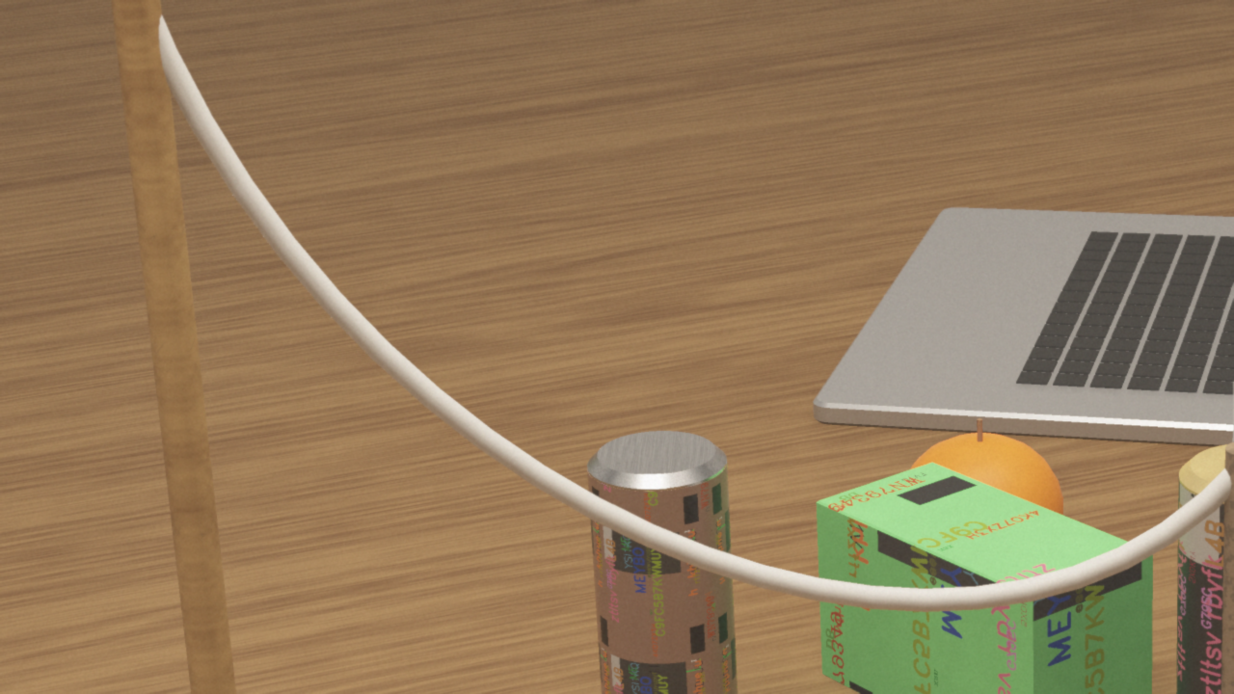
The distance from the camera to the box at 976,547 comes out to 1.12 m.
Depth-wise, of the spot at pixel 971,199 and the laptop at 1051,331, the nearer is the laptop at 1051,331.
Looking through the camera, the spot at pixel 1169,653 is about 1.20 m away.
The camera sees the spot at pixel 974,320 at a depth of 1.58 m.
